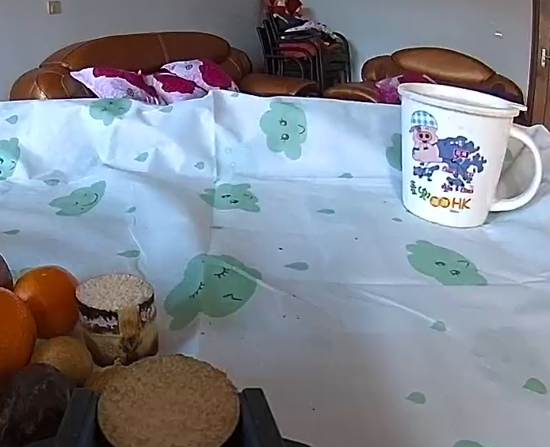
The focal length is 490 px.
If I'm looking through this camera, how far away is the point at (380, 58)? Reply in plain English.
Estimated at 3929 millimeters.

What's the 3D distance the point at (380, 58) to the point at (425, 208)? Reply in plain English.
Best guess: 3911 millimeters.

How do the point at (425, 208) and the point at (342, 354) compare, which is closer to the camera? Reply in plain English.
Closer: the point at (342, 354)

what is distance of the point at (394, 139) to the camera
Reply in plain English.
453 millimeters.

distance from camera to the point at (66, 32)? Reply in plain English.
Approximately 2759 millimeters.

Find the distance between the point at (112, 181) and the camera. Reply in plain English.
Roughly 392 millimeters from the viewpoint.

